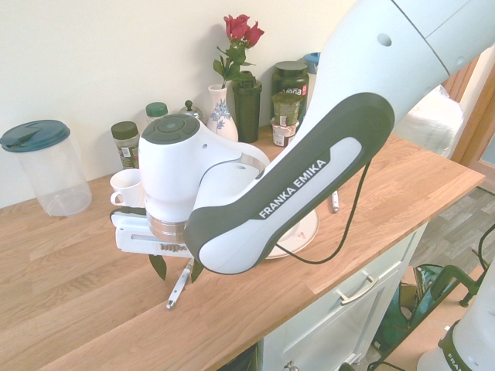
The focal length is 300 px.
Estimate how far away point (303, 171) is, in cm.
26.7
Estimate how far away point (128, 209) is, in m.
0.467
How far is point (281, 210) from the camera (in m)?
0.292
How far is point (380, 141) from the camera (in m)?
0.257
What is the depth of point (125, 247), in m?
0.505
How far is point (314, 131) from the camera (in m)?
0.256
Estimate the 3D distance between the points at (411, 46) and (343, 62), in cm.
5.2
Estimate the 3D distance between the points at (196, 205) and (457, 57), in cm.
27.9
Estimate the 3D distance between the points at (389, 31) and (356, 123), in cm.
7.5
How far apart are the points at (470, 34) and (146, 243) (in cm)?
47.4
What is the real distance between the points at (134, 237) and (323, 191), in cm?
33.8
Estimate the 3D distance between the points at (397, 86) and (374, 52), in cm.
3.3
